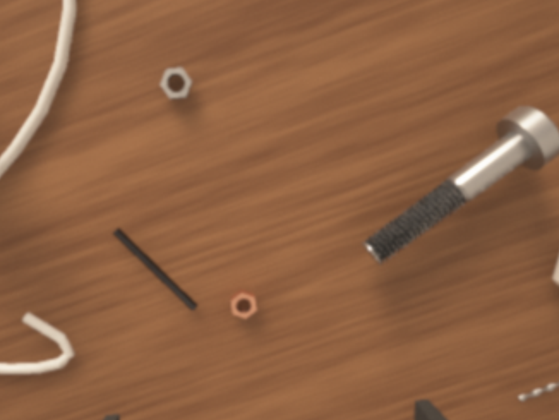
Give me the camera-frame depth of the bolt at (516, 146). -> 247 millimeters
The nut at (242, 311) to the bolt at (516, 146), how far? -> 156 millimeters
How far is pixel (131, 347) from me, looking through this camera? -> 257 millimeters
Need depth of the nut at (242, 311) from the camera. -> 259 millimeters
